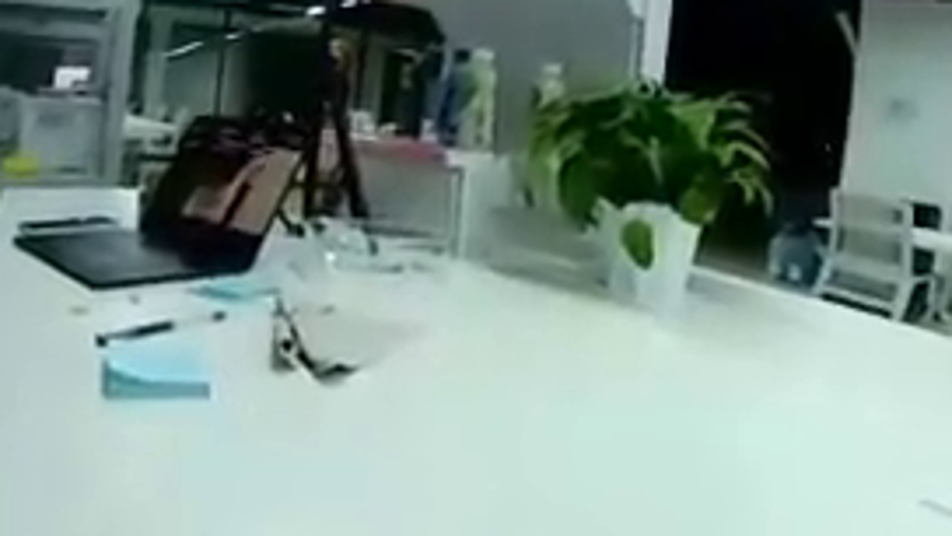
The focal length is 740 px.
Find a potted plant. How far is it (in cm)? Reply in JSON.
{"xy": [638, 162], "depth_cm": 95.0}
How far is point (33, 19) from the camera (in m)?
2.224
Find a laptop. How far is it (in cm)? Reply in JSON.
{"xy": [218, 197], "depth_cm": 97.3}
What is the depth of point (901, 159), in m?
5.232
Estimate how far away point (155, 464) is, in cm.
38.4
